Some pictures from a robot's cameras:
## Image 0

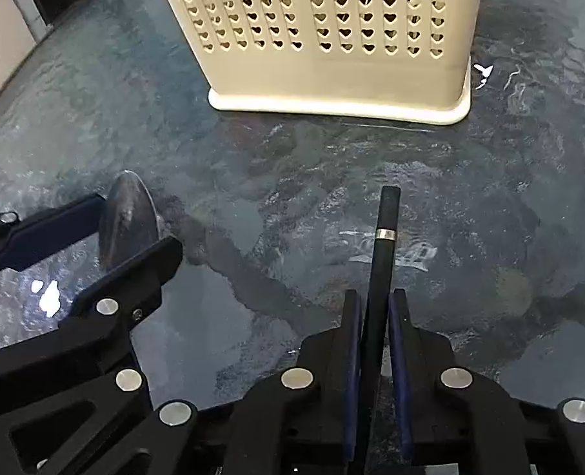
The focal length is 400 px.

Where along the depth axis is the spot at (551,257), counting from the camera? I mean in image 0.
12.6 cm
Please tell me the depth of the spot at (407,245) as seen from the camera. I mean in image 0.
14.3 cm
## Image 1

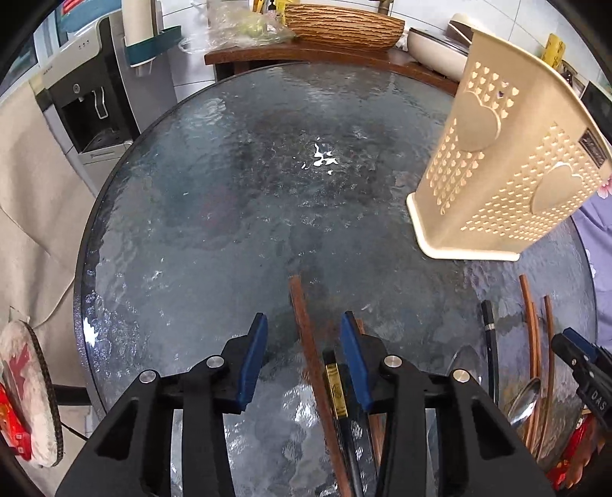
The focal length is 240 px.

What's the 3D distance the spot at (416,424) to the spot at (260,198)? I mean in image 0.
11.9 cm
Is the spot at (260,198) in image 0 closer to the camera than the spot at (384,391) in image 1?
No
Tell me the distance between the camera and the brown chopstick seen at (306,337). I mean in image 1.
13.3 cm
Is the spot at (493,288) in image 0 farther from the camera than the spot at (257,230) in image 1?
No
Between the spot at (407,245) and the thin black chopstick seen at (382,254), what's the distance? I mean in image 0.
1.6 cm
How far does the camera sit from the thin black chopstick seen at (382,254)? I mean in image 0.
13.3 cm
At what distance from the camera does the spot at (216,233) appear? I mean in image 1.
16.4 cm
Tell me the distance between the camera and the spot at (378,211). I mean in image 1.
18.2 cm
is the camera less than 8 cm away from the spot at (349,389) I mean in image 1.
No
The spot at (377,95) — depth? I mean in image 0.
16.5 cm
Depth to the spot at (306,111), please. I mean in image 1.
25.3 cm
